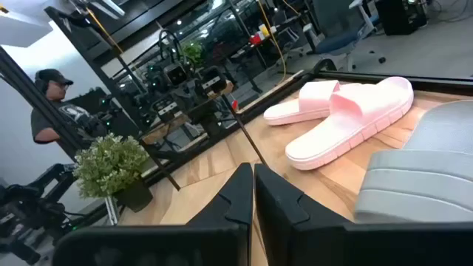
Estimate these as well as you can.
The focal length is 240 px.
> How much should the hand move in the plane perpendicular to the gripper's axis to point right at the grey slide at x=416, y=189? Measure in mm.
Right: 141 mm / down: 61 mm.
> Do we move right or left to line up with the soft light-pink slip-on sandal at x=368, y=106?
Right.
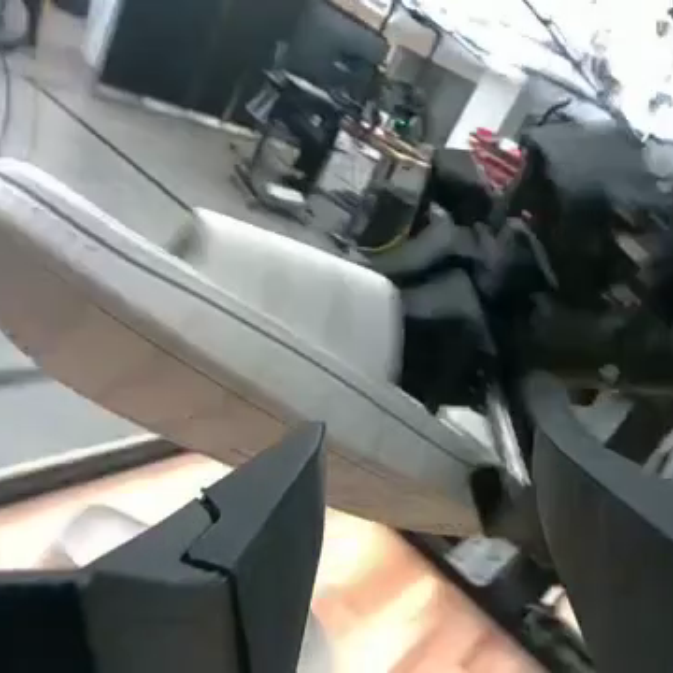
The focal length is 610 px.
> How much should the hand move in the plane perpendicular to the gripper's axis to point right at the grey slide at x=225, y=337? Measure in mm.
Left: 50 mm / up: 3 mm.
